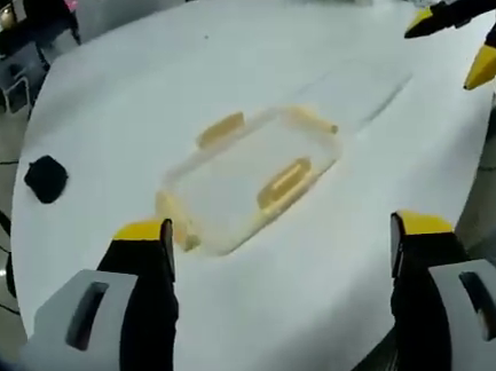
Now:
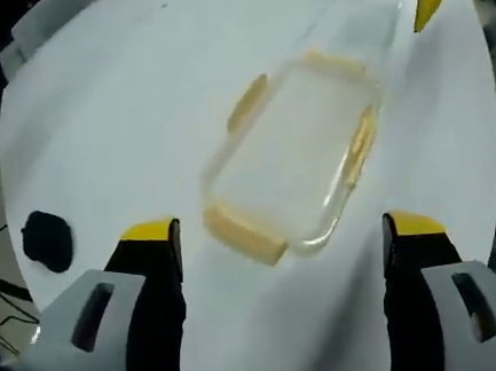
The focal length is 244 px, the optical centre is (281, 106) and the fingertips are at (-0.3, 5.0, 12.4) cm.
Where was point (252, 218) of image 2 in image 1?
[187, 213]
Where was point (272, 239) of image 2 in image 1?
[189, 231]
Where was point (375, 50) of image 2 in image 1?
[352, 119]
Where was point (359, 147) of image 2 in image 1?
[283, 187]
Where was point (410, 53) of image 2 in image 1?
[389, 128]
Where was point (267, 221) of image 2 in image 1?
[195, 219]
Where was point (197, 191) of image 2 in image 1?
[160, 181]
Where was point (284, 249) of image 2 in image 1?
[196, 244]
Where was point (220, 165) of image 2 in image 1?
[185, 169]
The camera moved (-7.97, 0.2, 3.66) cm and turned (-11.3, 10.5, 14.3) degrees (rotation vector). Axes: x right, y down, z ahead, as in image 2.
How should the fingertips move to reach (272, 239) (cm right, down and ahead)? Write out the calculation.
Match in image 1: (189, 231)
Lens distortion: too large to triangulate
Depth: about 14.7 cm
Right of the camera: about -0.6 cm
Down from the camera: about 9.0 cm
From the fingertips = (right, down, depth) - fingertips = (-0.6, 9.0, 14.7) - (-0.3, 5.0, 12.4) = (-0.3, 4.0, 2.3) cm
Between the fingers? no
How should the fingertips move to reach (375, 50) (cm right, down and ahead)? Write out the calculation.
Match in image 1: (352, 119)
Lens distortion: small
Without the rotation = (352, 119) rotated by (11.3, -10.5, -14.3) degrees = (301, 59)
Disparity in x = 301 - 375 = -74 px
Pixels from centre = 301 - 281 = 20 px
Depth = (focal length * move right - pixels from centre * move ahead) / disparity = (244 * (-7.97) - 20 * 3.66) / (-74) = (-1944.68 - 73.2) / (-74) = -2017.88 / (-74) = 27.3 cm
Right of the camera: about 11.3 cm
Down from the camera: about -6.7 cm
From the fingertips = (right, down, depth) - fingertips = (11.3, -6.7, 27.3) - (-0.3, 5.0, 12.4) = (11.6, -11.7, 14.9) cm
Between the fingers? no
